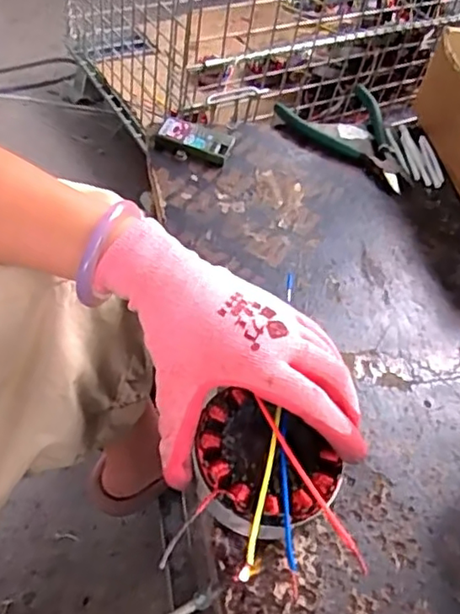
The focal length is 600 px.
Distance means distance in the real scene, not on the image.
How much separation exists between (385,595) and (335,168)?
14.29 inches

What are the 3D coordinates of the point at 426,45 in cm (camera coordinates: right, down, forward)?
(41.1, -54.8, 124.0)

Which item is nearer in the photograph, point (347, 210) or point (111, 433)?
point (347, 210)

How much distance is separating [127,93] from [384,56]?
1.792 feet

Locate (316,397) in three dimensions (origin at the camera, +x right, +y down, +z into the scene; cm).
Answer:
(4.7, 4.9, 33.1)

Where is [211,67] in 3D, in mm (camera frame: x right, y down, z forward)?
(-31, -413, 1021)

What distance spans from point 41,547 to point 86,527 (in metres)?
0.064

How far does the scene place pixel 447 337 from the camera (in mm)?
462

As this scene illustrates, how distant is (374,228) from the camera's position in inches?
20.45

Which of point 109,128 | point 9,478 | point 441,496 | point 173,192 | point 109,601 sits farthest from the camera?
point 109,128

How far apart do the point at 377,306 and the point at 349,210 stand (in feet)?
0.336

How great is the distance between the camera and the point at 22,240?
1.182ft

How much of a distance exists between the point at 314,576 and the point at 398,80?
1185 mm

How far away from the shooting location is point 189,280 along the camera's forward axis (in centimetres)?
34.1

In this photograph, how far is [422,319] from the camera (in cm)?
46.8

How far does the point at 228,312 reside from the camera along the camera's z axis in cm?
33.6

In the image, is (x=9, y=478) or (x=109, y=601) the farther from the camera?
(x=109, y=601)

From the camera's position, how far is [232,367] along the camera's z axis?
330 millimetres

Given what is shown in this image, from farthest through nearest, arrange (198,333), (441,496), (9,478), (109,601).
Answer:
(109,601)
(9,478)
(441,496)
(198,333)

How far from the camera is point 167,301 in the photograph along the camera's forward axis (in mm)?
336

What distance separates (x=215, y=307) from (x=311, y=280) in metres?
0.157

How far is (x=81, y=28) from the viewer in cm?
136.8

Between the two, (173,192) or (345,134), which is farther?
(345,134)
